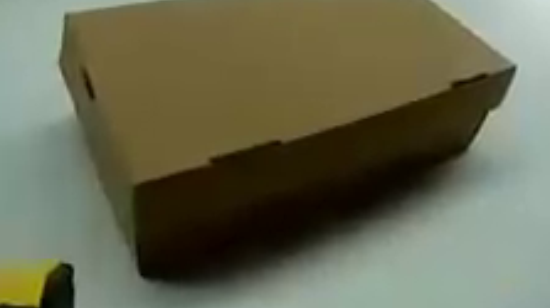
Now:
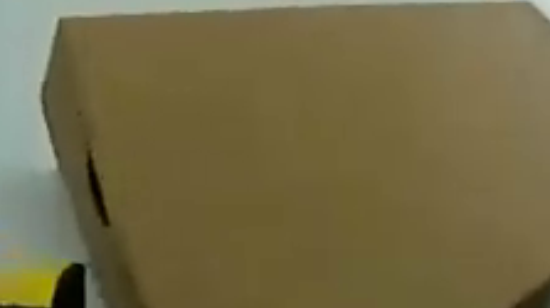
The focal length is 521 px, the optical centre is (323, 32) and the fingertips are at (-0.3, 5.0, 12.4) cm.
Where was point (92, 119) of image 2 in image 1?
[92, 66]
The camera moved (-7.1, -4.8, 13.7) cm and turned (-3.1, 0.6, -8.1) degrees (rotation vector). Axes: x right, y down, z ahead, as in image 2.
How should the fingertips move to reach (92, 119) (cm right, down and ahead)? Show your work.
Same point in image 1: (92, 66)
Lens distortion: too large to triangulate
Depth: about 14.8 cm
Right of the camera: about -7.1 cm
Down from the camera: about 2.7 cm
Offset = (right, down, depth) - fingertips = (-7.1, 2.7, 14.8) - (-0.3, 5.0, 12.4) = (-6.8, -2.3, 2.4) cm
Between the fingers? no
